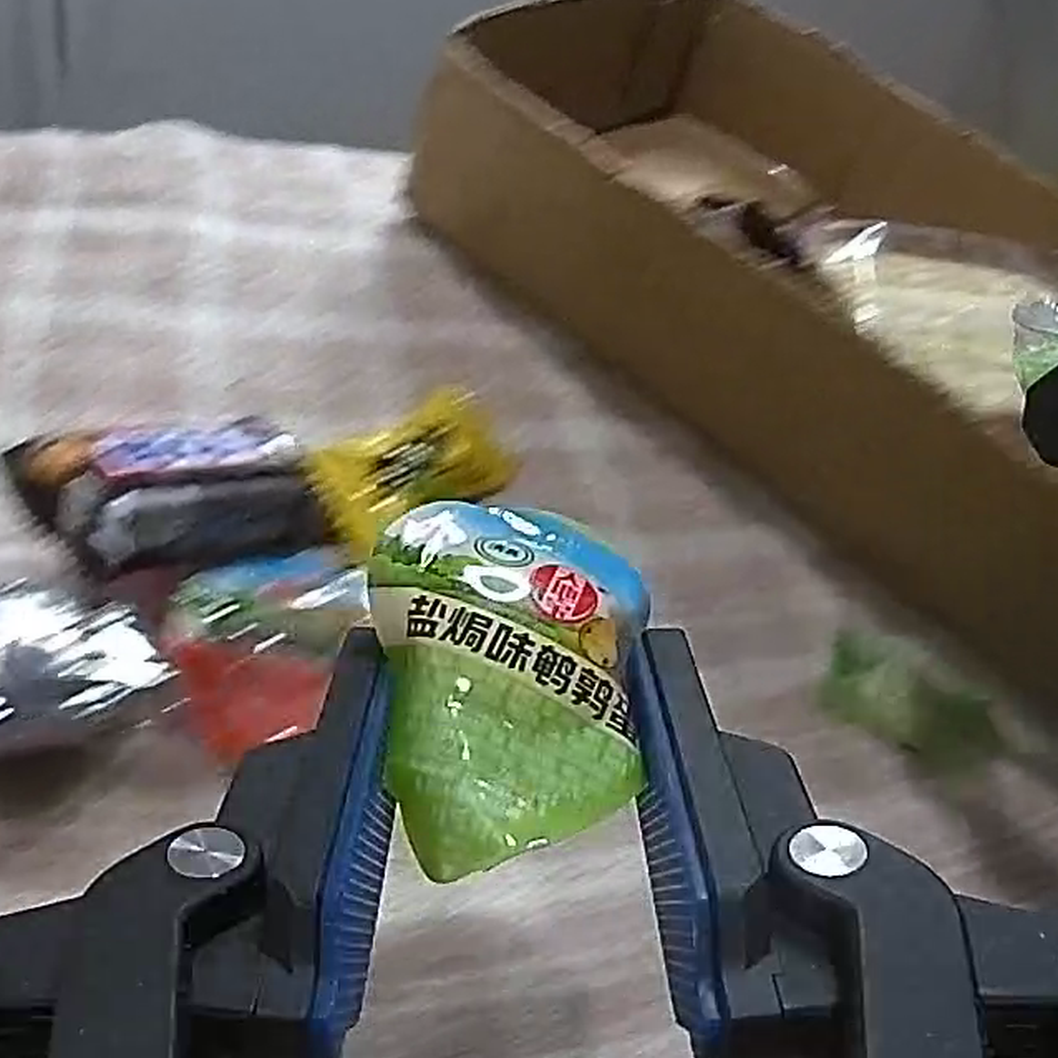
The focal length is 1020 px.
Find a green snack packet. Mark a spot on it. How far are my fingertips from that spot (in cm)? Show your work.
Where the fingertips would meet: pixel (517, 660), depth ≈ 13.1 cm
Green snack packet: pixel (503, 614), depth ≈ 11.0 cm
Forward = object depth − fingertip depth = 11.0 − 13.1 = -2.1 cm
Right of the fingertips ≈ -0.2 cm
Down from the fingertips ≈ -1.1 cm
Straight-line distance = √(forward² + right² + down²) = √((-2.1)² + (-0.2)² + (-1.1)²) = 2.4 cm
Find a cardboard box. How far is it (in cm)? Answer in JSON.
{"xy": [1000, 569], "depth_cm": 22.9}
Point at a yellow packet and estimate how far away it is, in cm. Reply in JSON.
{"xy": [438, 450], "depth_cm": 23.8}
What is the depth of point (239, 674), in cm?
17.5
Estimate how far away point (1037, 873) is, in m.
0.199
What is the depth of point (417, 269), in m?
0.300
